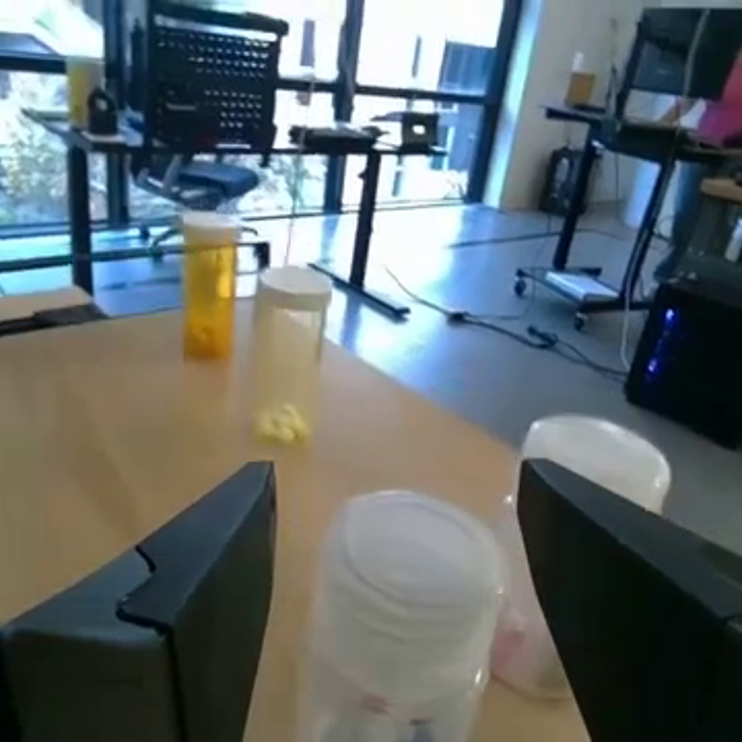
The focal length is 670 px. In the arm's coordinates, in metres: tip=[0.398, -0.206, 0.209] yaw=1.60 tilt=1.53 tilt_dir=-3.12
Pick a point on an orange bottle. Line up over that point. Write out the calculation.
Orange bottle: at (207, 287)
Going straight down, the gripper lands: below the image
Gap right in the image ~ -0.068 m
Gap up in the image ~ 0.183 m
Image right, in the arm's axes = (cos(yaw), sin(yaw)) = (cos(1.60), sin(1.60)) = (-0.029, 1.000)
Image up, in the arm's axes = (-sin(yaw), cos(yaw)) = (-1.000, -0.029)
Move = gap right * image right + gap up * image up = -0.068 * (-0.029, 1.000) + 0.183 * (-1.000, -0.029) = (-0.181, -0.073) m
New position = tip + move = (0.398, -0.206) + (-0.181, -0.073) = (0.217, -0.279) m
Distance to move = sqrt((-0.181)**2 + (-0.073)**2) = 0.195 m
Already lined up (within 0.02 m)? 0.195 >= 0.02, so no
